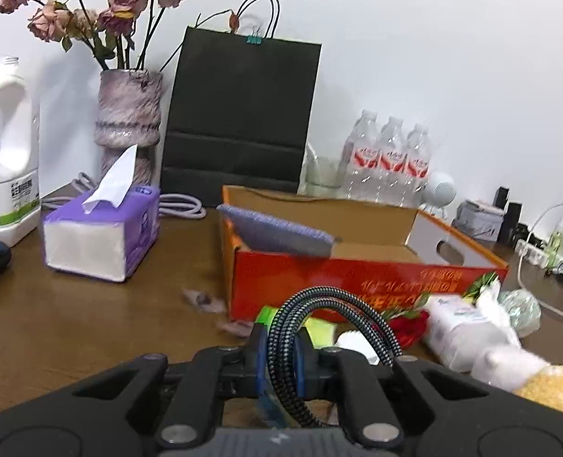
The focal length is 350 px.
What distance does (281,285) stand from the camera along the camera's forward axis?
0.29 meters

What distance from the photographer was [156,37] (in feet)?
2.02

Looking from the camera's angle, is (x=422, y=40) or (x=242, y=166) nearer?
(x=242, y=166)

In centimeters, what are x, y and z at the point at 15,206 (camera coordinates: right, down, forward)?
(-33.1, -3.3, 33.7)

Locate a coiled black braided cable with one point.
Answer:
[331,303]

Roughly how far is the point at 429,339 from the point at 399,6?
709mm

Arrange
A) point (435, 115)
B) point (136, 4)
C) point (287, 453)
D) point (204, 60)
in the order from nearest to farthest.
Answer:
point (287, 453), point (136, 4), point (204, 60), point (435, 115)

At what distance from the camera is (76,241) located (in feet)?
1.00

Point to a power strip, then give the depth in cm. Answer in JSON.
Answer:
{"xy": [534, 254], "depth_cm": 64.7}

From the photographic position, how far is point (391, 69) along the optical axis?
684 mm

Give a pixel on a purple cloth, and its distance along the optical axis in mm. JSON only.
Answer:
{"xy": [278, 230], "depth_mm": 275}

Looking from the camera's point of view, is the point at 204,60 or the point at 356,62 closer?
the point at 204,60

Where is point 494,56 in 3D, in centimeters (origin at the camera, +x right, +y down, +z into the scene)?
(54.1, -45.1, 68.0)

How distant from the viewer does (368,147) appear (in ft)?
2.27

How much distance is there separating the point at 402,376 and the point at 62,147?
0.83 metres

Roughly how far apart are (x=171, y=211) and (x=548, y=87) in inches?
40.51

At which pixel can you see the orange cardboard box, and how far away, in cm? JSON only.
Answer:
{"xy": [357, 281], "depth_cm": 30.2}

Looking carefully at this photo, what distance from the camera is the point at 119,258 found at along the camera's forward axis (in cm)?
31.6

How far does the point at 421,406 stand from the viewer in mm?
67

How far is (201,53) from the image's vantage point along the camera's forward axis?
547 mm

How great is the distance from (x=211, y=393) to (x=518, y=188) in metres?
1.02

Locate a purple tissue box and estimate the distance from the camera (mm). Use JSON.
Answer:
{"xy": [103, 239], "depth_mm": 308}
